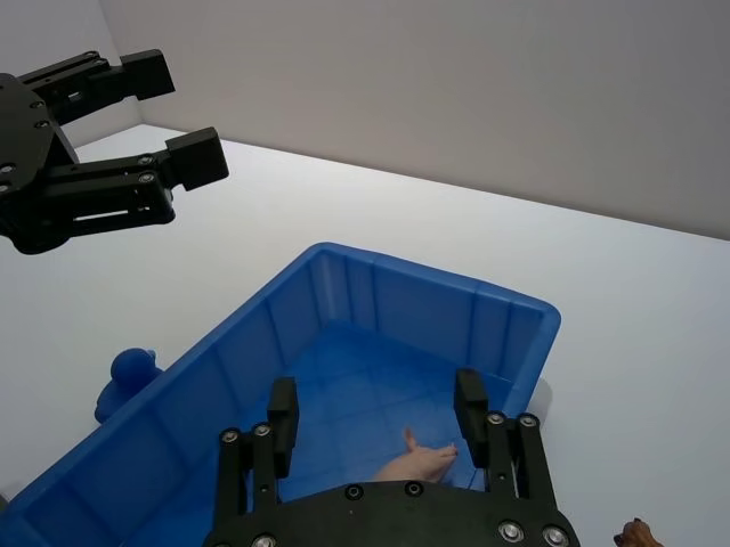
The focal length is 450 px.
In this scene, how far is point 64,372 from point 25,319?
101mm

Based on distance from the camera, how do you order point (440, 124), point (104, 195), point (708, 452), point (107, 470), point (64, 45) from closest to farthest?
point (104, 195)
point (107, 470)
point (708, 452)
point (440, 124)
point (64, 45)

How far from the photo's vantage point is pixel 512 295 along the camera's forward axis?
275 mm

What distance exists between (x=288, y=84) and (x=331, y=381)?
440 millimetres

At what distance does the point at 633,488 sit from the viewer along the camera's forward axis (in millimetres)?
248

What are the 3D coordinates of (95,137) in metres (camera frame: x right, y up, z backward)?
(-0.462, 0.236, -0.768)

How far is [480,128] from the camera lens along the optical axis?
19.52 inches

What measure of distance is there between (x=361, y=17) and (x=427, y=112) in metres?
0.13

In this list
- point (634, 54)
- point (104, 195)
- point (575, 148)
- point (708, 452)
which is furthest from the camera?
point (575, 148)

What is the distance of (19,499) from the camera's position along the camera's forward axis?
197mm

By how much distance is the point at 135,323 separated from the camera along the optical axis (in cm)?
40.3

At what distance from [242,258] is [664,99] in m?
0.42

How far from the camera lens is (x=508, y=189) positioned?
0.52 metres

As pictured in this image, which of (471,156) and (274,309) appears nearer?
(274,309)

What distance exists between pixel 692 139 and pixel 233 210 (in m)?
0.47

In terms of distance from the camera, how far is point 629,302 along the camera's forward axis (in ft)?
1.19

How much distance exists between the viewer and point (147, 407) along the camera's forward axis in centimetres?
23.6

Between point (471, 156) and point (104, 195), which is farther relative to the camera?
point (471, 156)

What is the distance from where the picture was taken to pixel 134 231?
521mm

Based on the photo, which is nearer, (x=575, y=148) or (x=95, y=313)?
(x=95, y=313)

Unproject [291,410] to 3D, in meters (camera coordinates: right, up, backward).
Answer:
(-0.026, -0.049, -0.162)

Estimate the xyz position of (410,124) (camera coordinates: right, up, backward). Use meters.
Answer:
(0.056, 0.180, -0.540)

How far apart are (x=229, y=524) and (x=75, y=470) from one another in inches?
5.99
